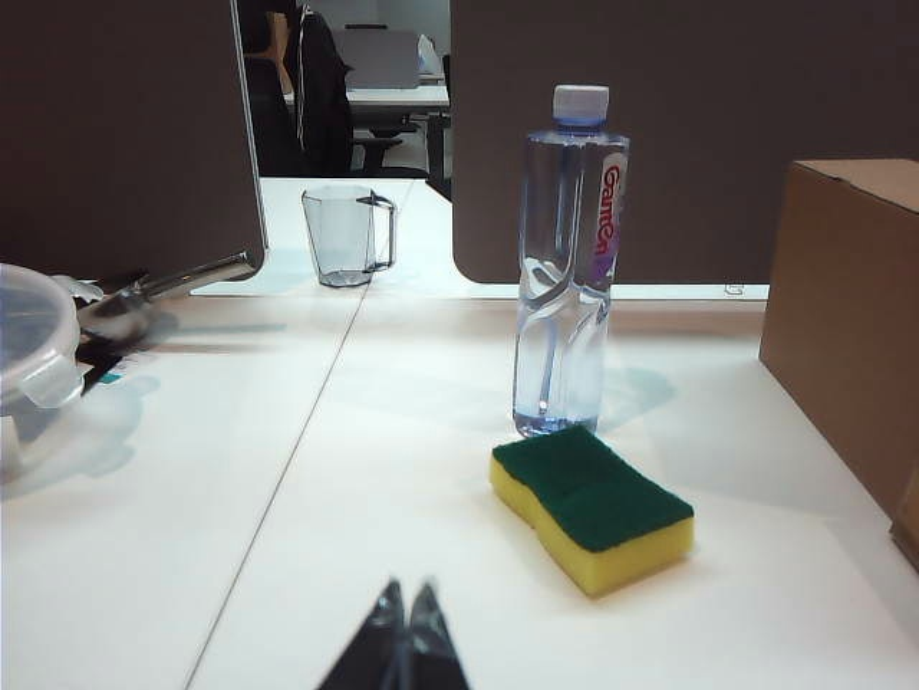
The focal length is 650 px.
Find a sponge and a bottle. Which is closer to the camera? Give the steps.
Sponge: pixel (592, 506), depth ≈ 35.0 cm
Bottle: pixel (570, 259), depth ≈ 40.1 cm
Compare the depths: 35.0 < 40.1
Answer: sponge
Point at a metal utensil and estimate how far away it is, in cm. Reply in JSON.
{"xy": [160, 288], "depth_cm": 59.5}
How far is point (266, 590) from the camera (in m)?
0.334
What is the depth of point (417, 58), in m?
4.009
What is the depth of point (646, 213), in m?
0.676
